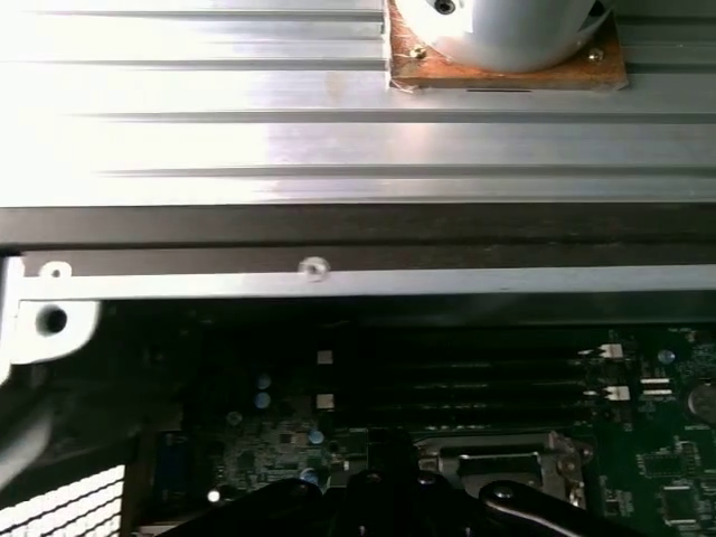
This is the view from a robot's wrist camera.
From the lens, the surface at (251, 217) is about 0.09m away.
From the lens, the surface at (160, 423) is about 0.20m away.
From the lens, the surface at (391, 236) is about 0.09m away.
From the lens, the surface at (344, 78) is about 0.29m away.
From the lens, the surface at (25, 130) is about 0.27m away.
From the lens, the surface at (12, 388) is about 0.09m away.
